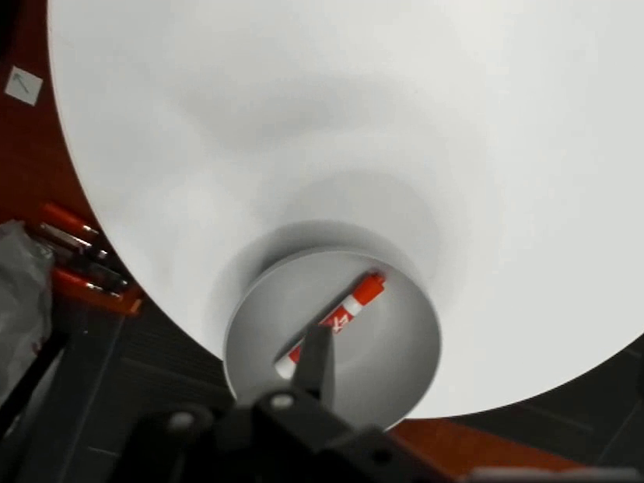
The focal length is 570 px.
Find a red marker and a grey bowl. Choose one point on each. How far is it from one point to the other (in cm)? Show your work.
Red marker: pixel (369, 288), depth ≈ 48.7 cm
Grey bowl: pixel (386, 347), depth ≈ 51.0 cm
Difference in the image plane ≈ 5.5 cm
Depth difference = 51.0 - 48.7 = 2.3 cm
Distance = sqrt(difference in the image plane^2 + depth difference^2) = sqrt(5.5^2 + 2.3^2) = 6.0 cm
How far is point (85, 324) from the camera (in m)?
1.177
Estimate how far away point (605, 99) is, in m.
0.482
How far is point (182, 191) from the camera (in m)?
0.442
